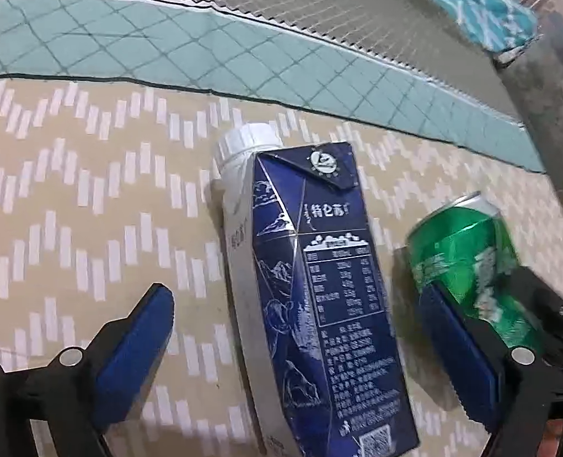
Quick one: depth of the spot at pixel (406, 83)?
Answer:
0.28m
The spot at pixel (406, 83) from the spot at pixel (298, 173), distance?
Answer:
0.23m
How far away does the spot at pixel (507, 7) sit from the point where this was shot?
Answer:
0.61m
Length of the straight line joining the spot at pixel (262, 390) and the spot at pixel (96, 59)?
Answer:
0.18m
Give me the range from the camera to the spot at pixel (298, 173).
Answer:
0.12m
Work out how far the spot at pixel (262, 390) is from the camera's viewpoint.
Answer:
0.11m
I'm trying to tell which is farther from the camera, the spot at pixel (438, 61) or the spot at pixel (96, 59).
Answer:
The spot at pixel (438, 61)
